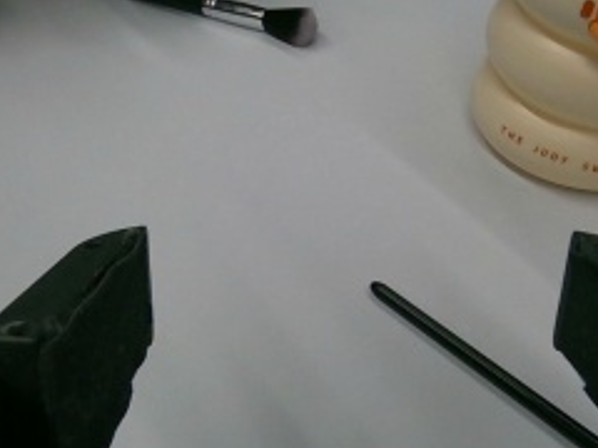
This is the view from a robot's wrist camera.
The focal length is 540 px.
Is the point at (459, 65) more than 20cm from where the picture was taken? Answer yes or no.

yes

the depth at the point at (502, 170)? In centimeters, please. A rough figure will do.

25cm

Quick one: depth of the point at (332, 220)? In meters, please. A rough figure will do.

0.23m

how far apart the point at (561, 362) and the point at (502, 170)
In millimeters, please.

96mm

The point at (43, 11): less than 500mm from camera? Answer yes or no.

yes

